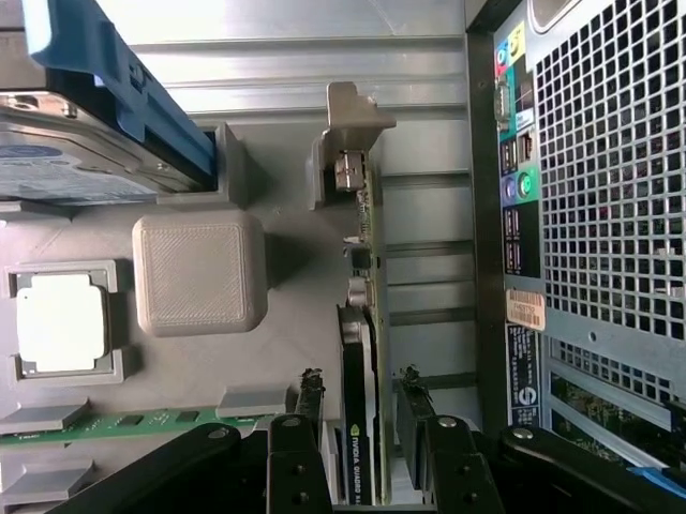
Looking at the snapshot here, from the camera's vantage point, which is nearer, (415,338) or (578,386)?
(578,386)

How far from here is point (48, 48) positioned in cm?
7.4

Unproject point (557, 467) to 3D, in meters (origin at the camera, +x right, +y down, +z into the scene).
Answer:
(0.045, 0.043, 0.086)

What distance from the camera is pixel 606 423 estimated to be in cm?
17.4

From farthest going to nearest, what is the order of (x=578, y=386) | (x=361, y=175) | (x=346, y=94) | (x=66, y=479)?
(x=66, y=479), (x=578, y=386), (x=361, y=175), (x=346, y=94)

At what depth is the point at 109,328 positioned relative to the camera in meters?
0.22

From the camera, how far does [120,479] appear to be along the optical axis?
0.08 m

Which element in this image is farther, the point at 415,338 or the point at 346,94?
the point at 415,338

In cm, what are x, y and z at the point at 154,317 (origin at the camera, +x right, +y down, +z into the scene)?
(-4.3, 1.3, 9.6)

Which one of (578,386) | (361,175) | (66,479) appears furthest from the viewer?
(66,479)

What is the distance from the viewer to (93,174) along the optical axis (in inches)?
5.92

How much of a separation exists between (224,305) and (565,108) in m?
0.16

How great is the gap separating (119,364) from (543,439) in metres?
0.20

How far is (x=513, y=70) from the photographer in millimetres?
208

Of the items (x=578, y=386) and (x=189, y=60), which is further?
(x=189, y=60)

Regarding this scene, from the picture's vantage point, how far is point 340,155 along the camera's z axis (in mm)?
164

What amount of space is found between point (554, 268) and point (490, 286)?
5.2 cm

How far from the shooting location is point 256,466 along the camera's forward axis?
0.10 m

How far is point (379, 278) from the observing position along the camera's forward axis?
0.541 feet

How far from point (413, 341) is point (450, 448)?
0.16 metres

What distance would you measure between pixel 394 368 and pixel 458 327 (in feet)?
0.15

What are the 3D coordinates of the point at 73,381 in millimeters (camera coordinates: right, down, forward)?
(-140, 62, 217)

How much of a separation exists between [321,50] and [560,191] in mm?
152
